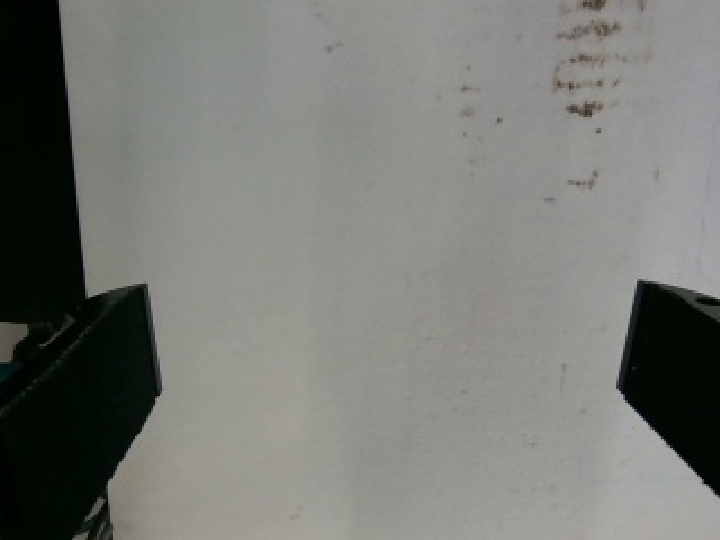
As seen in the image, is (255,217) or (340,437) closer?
(255,217)

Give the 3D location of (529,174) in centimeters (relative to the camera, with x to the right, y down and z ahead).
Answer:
(7.9, -4.5, 23.3)

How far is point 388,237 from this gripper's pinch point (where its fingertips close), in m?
0.12

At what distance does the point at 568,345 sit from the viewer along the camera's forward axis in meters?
0.25

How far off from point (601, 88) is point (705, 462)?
195 millimetres

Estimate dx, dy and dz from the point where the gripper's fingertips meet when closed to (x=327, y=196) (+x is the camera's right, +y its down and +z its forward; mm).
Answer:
(-18, -41, 117)

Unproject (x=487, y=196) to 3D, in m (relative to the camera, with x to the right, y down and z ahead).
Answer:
(0.060, -0.035, 0.234)

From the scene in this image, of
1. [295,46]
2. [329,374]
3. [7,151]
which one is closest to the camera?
[295,46]

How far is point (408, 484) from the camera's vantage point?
0.843ft

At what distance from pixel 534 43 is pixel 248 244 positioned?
0.16 meters

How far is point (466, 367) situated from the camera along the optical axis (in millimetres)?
248

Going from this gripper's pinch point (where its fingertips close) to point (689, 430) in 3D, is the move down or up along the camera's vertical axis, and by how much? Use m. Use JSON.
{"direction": "down", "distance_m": 0.020}

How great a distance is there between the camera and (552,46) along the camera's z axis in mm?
224

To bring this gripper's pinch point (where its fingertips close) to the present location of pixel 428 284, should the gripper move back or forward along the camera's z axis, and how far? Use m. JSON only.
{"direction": "forward", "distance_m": 0.127}

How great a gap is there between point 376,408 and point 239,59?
0.18 meters

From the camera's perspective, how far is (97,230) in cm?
22.7

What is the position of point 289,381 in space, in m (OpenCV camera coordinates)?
(-0.036, 0.056, 0.244)

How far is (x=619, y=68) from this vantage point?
22.7cm

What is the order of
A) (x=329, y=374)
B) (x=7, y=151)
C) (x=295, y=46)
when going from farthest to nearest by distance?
(x=7, y=151) → (x=329, y=374) → (x=295, y=46)

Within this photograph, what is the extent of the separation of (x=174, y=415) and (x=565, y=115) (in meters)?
0.24

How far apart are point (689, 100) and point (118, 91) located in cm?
26.3

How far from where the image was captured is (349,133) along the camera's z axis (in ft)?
0.74

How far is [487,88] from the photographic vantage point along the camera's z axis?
22.6cm

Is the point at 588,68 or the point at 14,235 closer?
the point at 588,68

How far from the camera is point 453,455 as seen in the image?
0.26m

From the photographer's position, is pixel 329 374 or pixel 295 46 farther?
pixel 329 374

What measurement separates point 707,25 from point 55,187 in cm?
36.3
